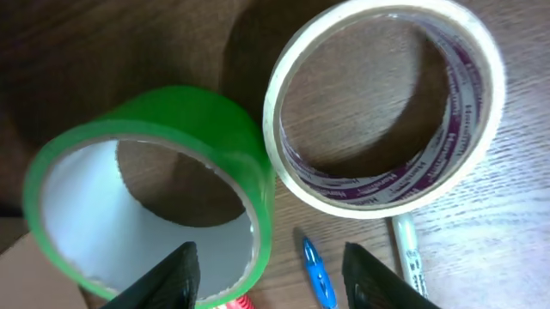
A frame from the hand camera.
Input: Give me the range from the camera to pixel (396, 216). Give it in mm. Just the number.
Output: 148
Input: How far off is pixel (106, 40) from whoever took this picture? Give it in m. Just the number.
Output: 0.120
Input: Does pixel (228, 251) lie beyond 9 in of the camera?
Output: nope
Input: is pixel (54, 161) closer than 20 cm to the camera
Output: yep
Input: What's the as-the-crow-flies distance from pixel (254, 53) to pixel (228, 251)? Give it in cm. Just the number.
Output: 9.4
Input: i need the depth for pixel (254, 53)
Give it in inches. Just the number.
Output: 4.8
